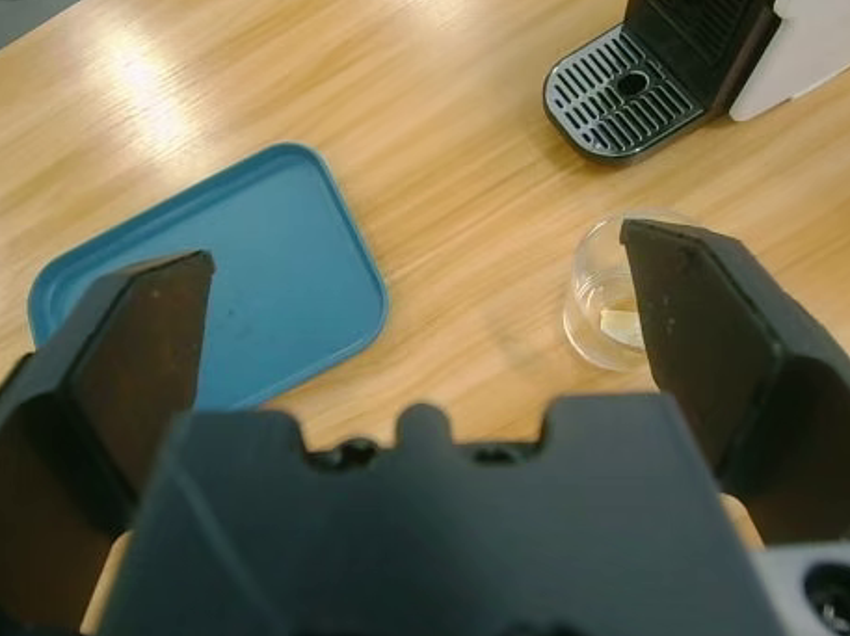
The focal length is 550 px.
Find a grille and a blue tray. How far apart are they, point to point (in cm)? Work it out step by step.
Grille: at (612, 97), depth: about 35.3 cm
Blue tray: at (298, 296), depth: about 37.5 cm
Offset across the image: about 24.2 cm
Depth offset = 37.5 - 35.3 = 2.2 cm
Total distance = sqrt(offset across the image^2 + depth offset^2) = sqrt(24.2^2 + 2.2^2) = 24.3 cm
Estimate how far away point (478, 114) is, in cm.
39.4
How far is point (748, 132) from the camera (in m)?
0.356
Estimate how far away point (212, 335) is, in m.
0.378
